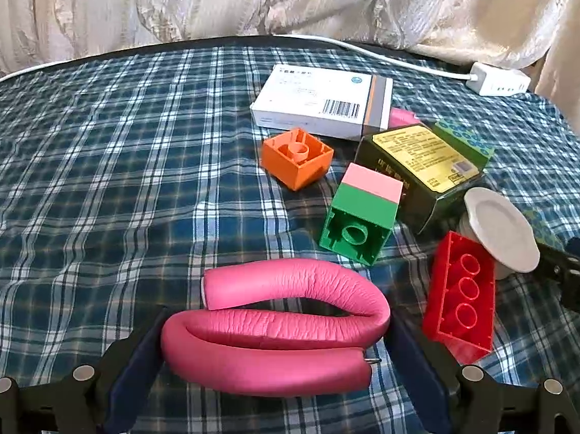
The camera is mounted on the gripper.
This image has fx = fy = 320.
- The pink U-shaped soft tube and the blue-and-white checked cloth: which one is nearer to the camera?
Options: the pink U-shaped soft tube | the blue-and-white checked cloth
- the pink U-shaped soft tube
- In this image, is the orange block narrower than 20mm?
Options: No | Yes
- No
